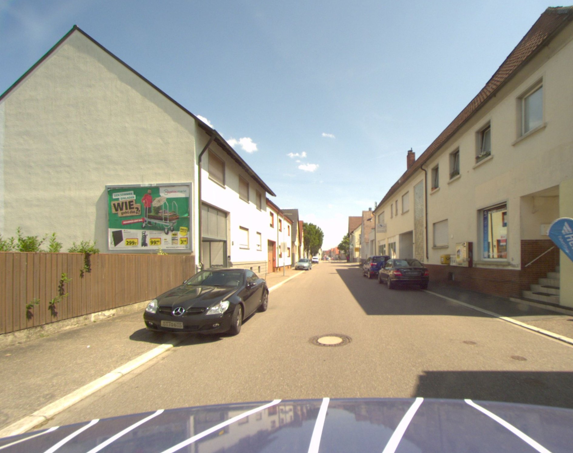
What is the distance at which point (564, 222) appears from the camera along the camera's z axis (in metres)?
5.99

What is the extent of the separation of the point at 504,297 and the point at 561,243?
357 cm

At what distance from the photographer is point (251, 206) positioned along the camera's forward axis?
20051 millimetres

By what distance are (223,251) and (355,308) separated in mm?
9472

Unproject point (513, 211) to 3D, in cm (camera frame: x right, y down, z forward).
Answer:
(725, -50, 795)

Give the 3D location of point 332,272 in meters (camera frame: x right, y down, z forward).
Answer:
(4.67, 4.56, 26.32)

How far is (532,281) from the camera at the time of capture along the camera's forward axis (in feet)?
23.8

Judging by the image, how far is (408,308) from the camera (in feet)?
26.2

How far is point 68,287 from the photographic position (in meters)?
6.29

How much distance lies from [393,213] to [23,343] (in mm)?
23768

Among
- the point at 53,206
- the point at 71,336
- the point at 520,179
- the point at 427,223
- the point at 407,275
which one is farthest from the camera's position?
the point at 427,223

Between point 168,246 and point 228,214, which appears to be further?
point 228,214

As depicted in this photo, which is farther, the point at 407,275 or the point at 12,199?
the point at 12,199

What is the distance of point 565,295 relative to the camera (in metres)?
5.76

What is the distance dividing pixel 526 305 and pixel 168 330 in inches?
362

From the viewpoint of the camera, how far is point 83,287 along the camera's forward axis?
674 centimetres

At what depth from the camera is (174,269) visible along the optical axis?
10.4 metres

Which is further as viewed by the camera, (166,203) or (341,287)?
(341,287)

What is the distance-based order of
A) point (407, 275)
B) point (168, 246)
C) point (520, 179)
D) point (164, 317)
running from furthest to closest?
point (168, 246)
point (407, 275)
point (520, 179)
point (164, 317)

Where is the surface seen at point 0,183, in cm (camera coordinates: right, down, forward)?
(-1214, -168, 1430)

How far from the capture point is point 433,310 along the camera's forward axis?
7.54m

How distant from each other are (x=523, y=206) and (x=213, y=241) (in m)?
14.2

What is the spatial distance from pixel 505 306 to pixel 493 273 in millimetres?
1642
